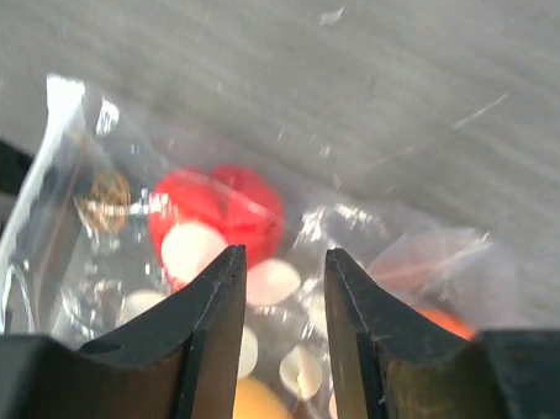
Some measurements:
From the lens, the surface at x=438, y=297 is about 9.8 inches away.
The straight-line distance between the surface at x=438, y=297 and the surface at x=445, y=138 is 3.2 inches.
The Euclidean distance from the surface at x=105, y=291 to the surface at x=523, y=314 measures 8.7 inches.
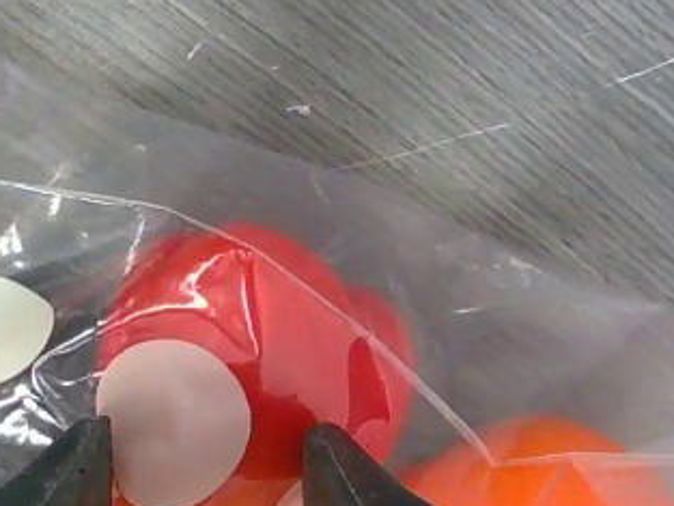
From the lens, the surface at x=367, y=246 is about 7.9 inches away.
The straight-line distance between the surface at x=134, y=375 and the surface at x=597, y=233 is 4.7 inches.
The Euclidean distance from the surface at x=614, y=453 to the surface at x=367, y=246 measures 3.0 inches.
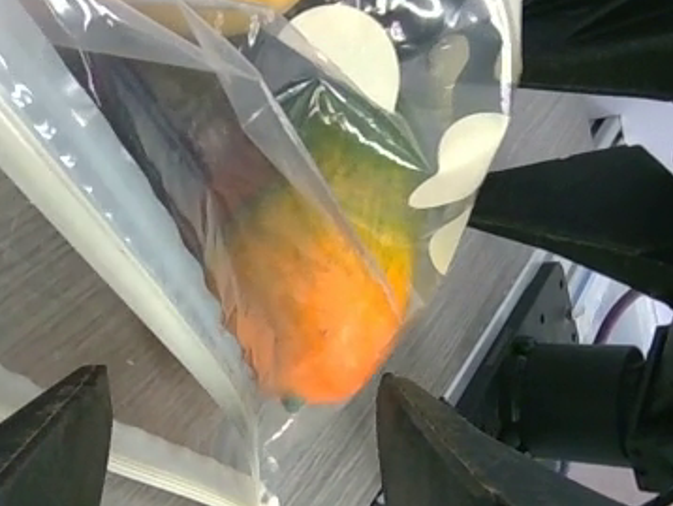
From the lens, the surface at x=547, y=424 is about 15.0 inches away.
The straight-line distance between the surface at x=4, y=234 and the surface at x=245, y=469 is 4.4 inches.
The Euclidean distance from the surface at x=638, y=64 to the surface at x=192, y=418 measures 6.2 inches.
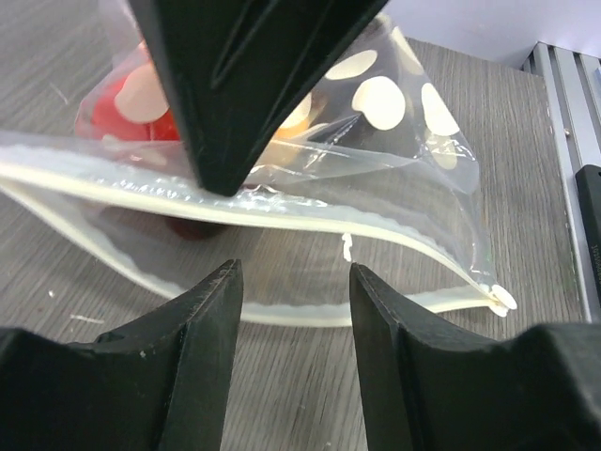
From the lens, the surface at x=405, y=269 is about 8.9 inches away.
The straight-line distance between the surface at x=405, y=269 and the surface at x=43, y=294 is 7.9 inches.
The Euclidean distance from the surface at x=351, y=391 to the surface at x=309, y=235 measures 3.7 inches.
